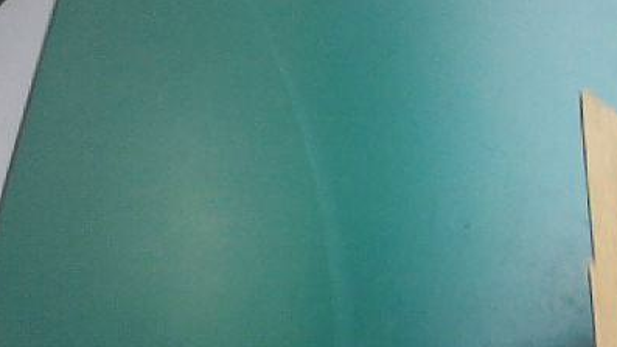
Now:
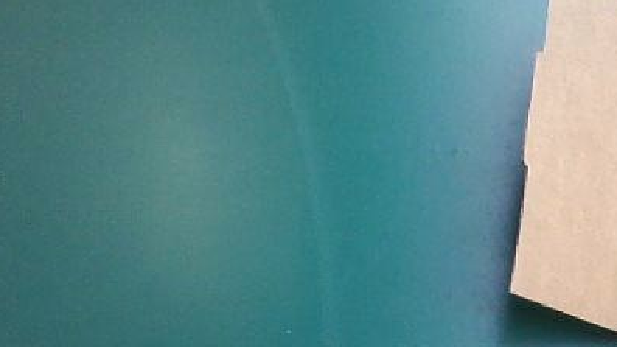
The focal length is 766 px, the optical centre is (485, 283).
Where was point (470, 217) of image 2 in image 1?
[480, 288]
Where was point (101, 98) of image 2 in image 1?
[136, 172]
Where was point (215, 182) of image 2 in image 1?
[239, 252]
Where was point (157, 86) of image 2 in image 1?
[189, 161]
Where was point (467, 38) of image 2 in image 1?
[480, 121]
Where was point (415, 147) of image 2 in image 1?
[430, 221]
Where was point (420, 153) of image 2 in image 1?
[434, 227]
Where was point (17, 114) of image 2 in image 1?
[56, 185]
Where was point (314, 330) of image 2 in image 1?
out of view
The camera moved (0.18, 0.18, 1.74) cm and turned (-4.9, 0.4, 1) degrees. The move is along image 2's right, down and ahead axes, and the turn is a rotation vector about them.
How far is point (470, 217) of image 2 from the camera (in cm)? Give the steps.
Same point in image 1: (480, 288)
Lens distortion: small
With the camera's turn undone = (480, 288) rotated by (4.9, -0.4, -1) degrees = (474, 222)
Disparity in y = 222 - 217 = 5 px, too small to triangulate
Depth by eye ≈ 39.6 cm
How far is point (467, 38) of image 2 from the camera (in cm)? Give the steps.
Same point in image 1: (480, 121)
Lens distortion: small
With the camera's turn undone = (480, 121) rotated by (4.9, -0.4, -1) degrees = (471, 51)
Disparity in y = 51 - 38 = 13 px
Pixels from centre = 51 - 283 = -232 px
Depth = (focal length × move down - pixels from centre × move ahead) / disparity = (766 × 0.18 - (-232) × 1.74) / 13 = (137.88 - (-403.68)) / 13 = 541.56 / 13 = 41.7 cm
